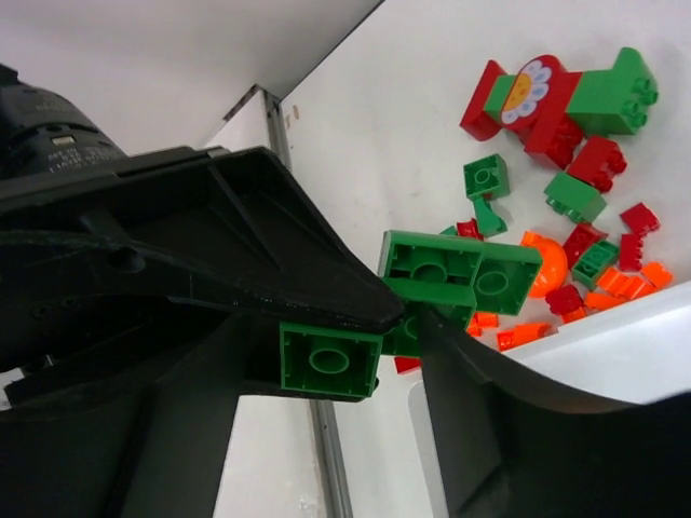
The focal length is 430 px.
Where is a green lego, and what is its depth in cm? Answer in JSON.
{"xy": [332, 362], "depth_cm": 14.3}
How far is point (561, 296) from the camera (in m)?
0.307
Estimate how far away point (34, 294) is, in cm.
11.6
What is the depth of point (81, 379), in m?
0.140
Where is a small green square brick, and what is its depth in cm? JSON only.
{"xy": [600, 256], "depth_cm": 29.3}
